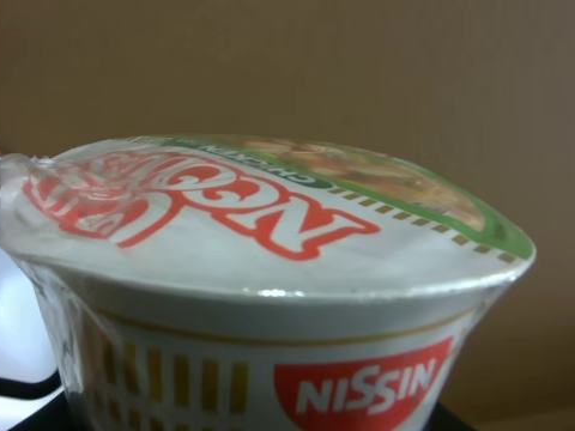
In this image, the depth of the point at (191, 99) is roughly 23.6 cm.
From where the picture was taken, the point at (19, 401) is about 14.5 cm away.
The point at (65, 93) and the point at (181, 120) are 7.3 cm apart.
In terms of distance to the camera, between the point at (0, 275) and the point at (181, 120) the larger belongs to the point at (181, 120).
Measured from the camera, the closer of the point at (65, 93) and the point at (502, 138) is the point at (65, 93).
